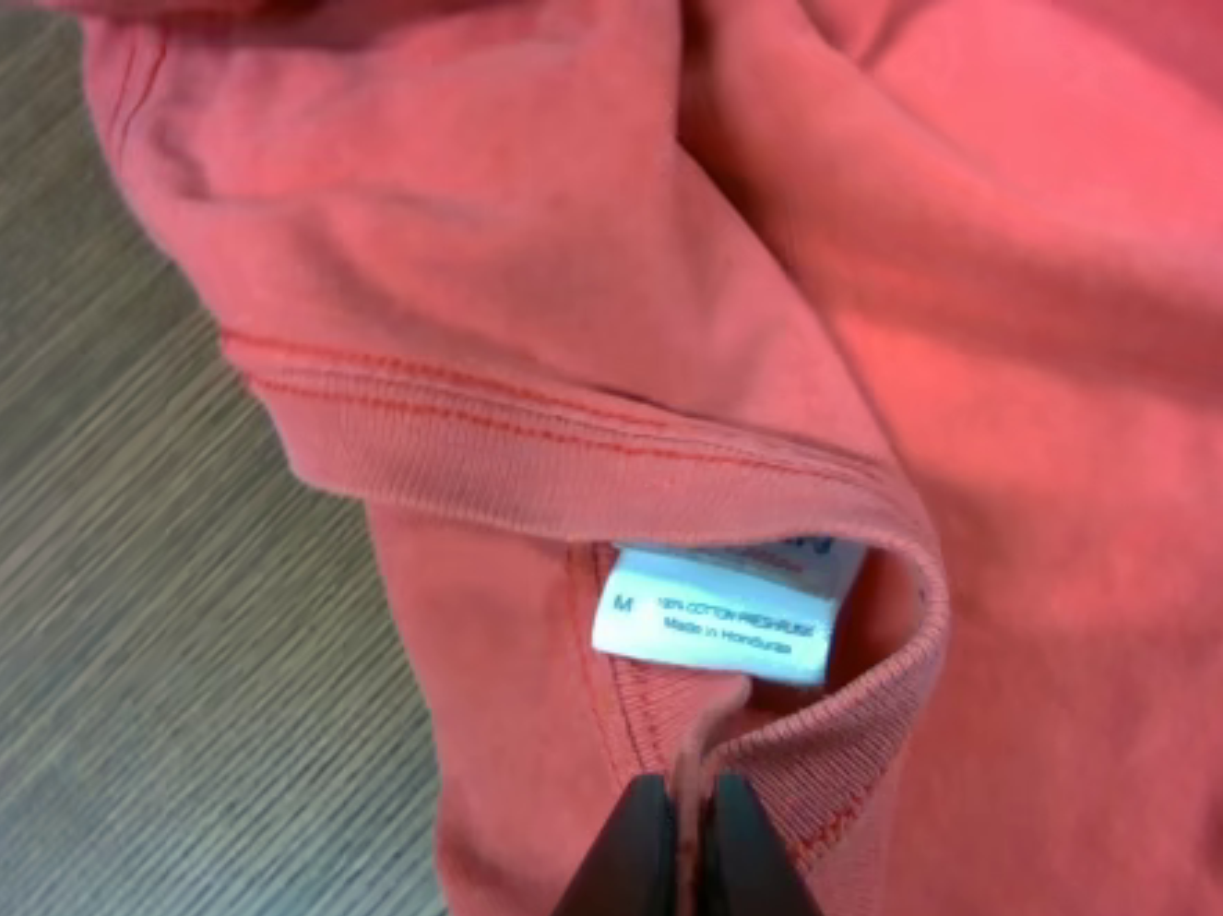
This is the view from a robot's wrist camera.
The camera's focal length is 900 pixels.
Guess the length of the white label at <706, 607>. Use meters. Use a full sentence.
In real life, the white label at <706, 607> is about 0.032 m long.
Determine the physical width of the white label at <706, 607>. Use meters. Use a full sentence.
The real-world width of the white label at <706, 607> is close to 0.017 m.
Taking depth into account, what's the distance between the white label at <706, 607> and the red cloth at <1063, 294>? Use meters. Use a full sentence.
The direct distance between the white label at <706, 607> and the red cloth at <1063, 294> works out to 0.073 m.
